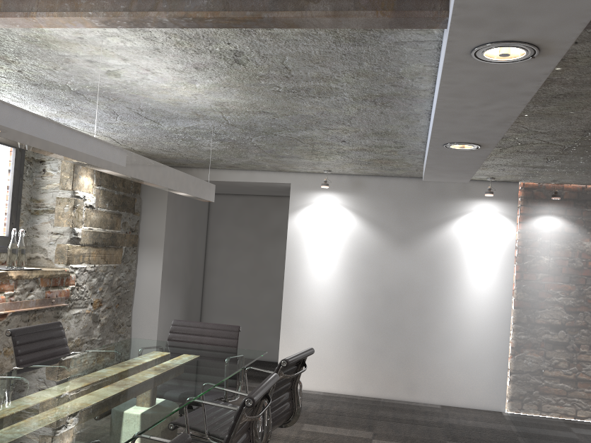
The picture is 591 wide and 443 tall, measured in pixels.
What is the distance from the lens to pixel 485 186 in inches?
234

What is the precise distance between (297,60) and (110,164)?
90cm

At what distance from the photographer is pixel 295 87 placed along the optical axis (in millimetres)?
3102

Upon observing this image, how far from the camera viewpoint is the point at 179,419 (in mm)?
3090

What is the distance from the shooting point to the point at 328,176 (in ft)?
20.4

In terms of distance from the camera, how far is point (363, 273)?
6108 mm

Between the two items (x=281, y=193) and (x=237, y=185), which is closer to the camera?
(x=237, y=185)

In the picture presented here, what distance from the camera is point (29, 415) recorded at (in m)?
2.15

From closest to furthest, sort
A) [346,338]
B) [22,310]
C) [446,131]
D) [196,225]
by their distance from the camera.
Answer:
[446,131] < [22,310] < [346,338] < [196,225]

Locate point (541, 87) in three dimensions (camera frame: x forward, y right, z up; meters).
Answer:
(2.81, 1.10, 0.60)

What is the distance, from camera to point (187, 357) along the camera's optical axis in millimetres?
3513

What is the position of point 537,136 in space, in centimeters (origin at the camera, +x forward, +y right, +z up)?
(383, 147, 52)

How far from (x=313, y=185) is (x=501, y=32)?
14.6ft

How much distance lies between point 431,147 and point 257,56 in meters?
1.44

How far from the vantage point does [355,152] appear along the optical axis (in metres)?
4.89

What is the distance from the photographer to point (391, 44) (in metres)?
2.40

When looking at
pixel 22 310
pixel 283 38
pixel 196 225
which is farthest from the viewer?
pixel 196 225

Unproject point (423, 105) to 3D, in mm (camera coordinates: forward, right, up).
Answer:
(3285, 668, 603)

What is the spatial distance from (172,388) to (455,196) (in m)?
3.99

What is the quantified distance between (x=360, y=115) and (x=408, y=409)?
314cm

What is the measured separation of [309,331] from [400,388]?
3.35ft

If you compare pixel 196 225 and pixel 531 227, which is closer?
pixel 531 227
